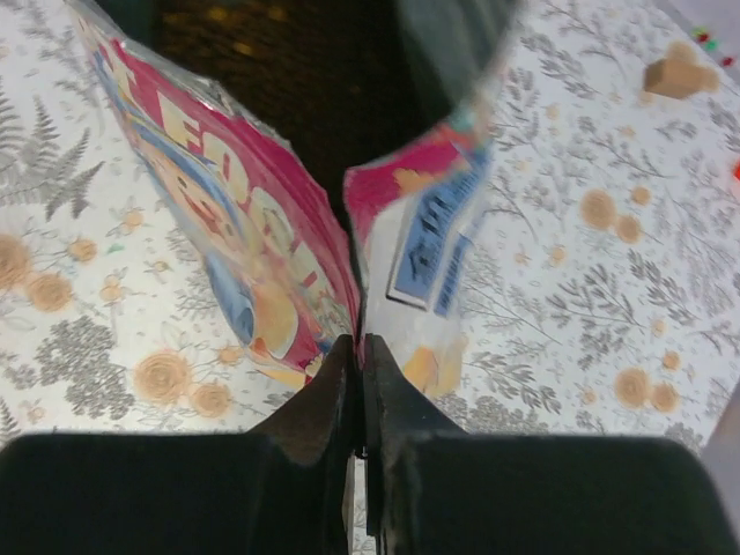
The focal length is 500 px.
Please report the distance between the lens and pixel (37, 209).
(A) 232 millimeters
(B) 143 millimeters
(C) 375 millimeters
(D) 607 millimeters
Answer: (C) 375 millimeters
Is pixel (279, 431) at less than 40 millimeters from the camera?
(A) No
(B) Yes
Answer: (A) No
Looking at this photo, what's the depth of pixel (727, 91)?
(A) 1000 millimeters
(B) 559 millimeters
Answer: (B) 559 millimeters
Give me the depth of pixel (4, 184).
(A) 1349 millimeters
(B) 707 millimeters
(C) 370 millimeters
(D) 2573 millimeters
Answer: (C) 370 millimeters
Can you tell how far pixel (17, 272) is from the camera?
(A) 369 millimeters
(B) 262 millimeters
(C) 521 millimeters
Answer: (A) 369 millimeters
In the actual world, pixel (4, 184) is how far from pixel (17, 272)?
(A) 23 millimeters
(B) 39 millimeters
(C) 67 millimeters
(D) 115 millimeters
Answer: (C) 67 millimeters
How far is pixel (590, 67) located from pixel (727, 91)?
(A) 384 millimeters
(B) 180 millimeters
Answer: (B) 180 millimeters
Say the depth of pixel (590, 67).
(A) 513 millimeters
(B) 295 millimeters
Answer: (A) 513 millimeters
